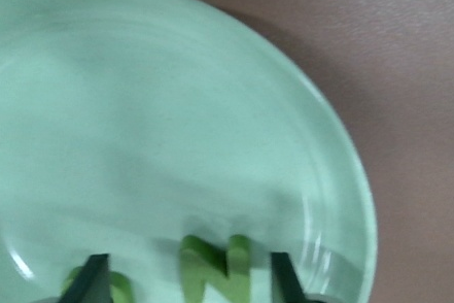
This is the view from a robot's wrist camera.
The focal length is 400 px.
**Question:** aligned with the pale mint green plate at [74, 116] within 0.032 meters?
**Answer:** nope

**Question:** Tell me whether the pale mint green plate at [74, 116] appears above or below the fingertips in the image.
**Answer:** above

